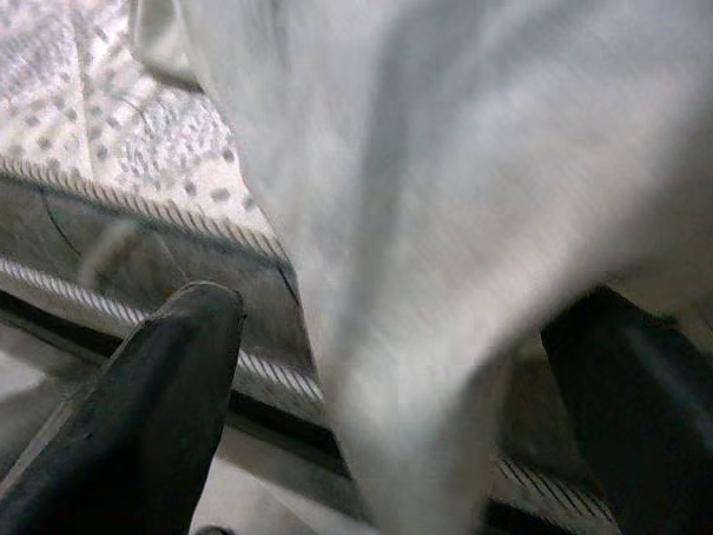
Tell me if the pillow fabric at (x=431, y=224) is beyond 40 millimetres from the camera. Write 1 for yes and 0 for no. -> 1
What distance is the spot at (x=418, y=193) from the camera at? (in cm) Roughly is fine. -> roughly 8 centimetres
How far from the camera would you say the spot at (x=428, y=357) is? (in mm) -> roughly 76 millimetres
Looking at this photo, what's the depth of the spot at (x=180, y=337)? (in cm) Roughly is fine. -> roughly 7 centimetres
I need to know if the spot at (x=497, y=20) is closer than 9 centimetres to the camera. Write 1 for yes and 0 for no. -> 1
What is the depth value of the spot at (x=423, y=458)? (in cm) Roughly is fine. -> roughly 8 centimetres
